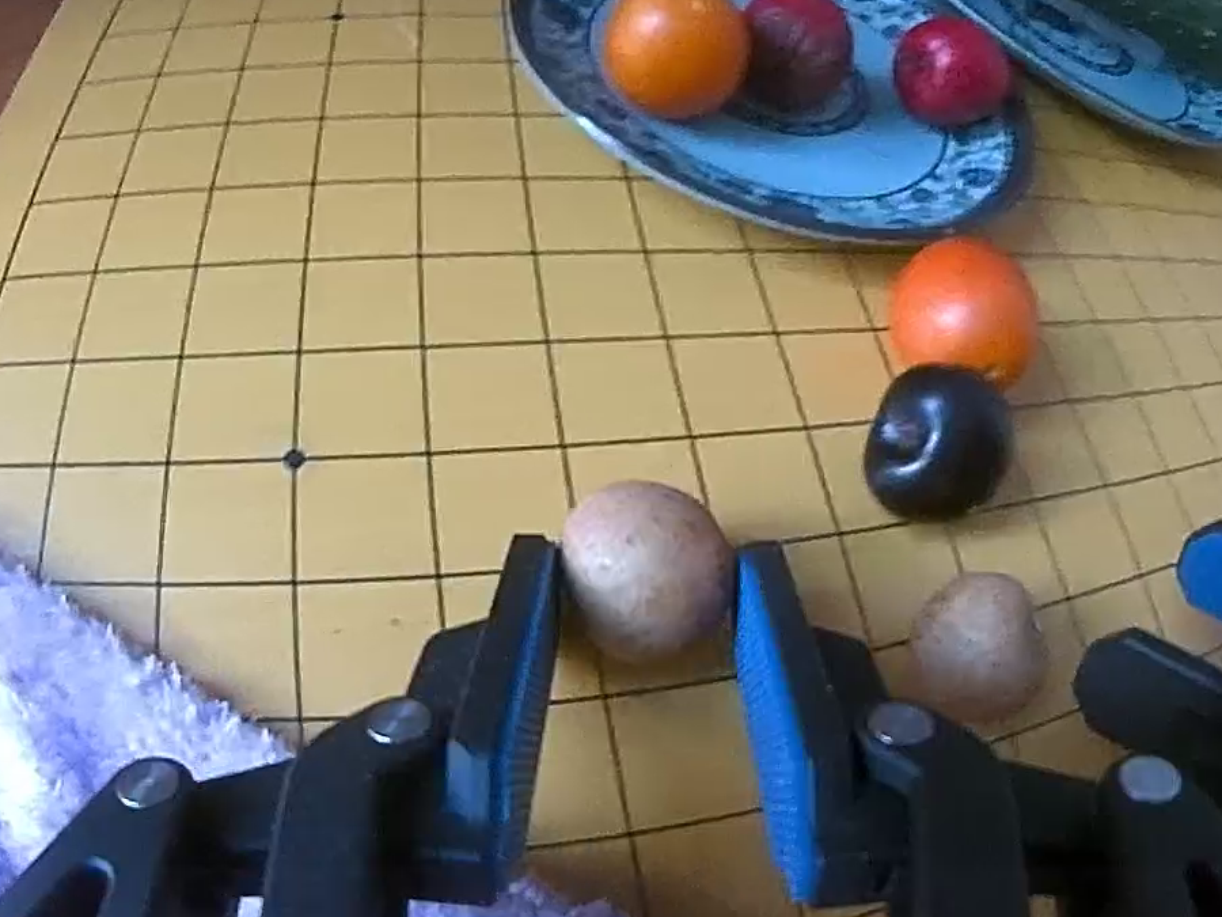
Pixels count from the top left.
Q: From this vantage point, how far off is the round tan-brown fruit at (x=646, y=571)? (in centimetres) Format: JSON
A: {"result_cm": 10.8}
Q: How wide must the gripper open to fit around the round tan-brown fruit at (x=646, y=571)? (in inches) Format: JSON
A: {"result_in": 0.9}
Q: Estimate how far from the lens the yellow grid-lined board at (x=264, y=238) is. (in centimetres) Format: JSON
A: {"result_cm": 15.6}
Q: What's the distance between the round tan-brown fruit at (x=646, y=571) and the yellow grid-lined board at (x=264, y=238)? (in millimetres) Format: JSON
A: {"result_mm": 104}
